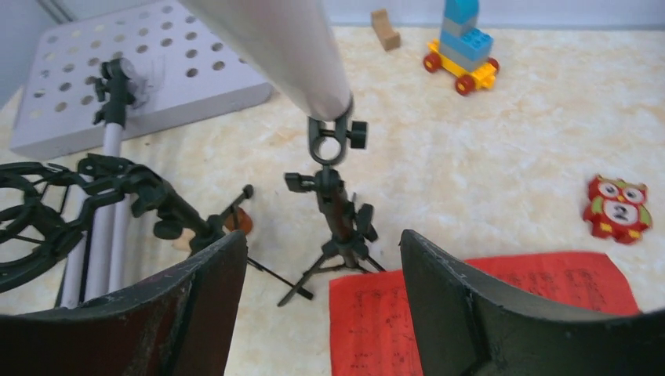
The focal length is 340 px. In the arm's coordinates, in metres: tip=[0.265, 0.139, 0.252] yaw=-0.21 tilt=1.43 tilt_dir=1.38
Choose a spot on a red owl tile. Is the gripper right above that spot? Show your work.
Red owl tile: pixel (619, 207)
Going straight down, the gripper lands at: (362, 330)
Gap right in the image ~ 0.279 m
Gap up in the image ~ 0.111 m
Image right, in the arm's axes = (cos(yaw), sin(yaw)) = (cos(-0.21), sin(-0.21)) = (0.978, -0.208)
Image up, in the arm's axes = (-sin(yaw), cos(yaw)) = (0.208, 0.978)
Move = gap right * image right + gap up * image up = 0.279 * (0.978, -0.208) + 0.111 * (0.208, 0.978) = (0.296, 0.051) m
New position = tip + move = (0.265, 0.139) + (0.296, 0.051) = (0.561, 0.190) m
Distance to move = sqrt(0.296**2 + 0.051**2) = 0.300 m
Lined up (within 0.02 m)? 0.300 >= 0.02, so no
